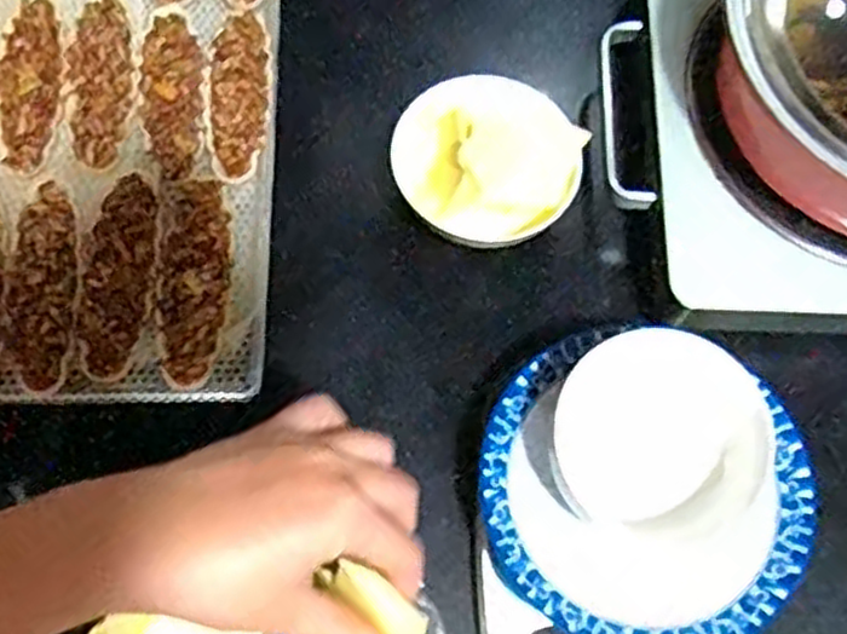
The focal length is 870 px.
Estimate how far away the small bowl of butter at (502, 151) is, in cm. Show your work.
Opposite edges: (389, 161), (584, 161)
True size: about 11.8 cm
Size in the image = 584 - 389 = 195 px
Distance = focal length * true size / size in the image = 870 * 11.8 / 195 = 52.6 cm
